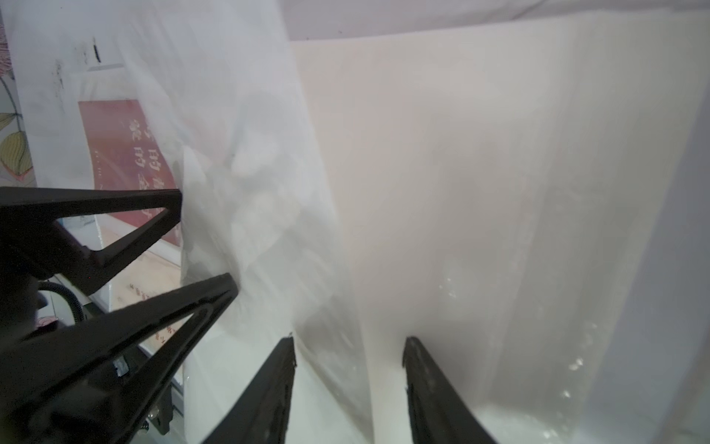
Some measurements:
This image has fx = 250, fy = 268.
viewer distance to the spot at pixel [480, 96]:
81 mm
range to the pale sheet at [460, 192]:
88 mm
sensor-to-spot at pixel [378, 369] distance:
116 mm
straight-line distance the pale sheet at [460, 192] to the spot at pixel [378, 369]:
84 mm
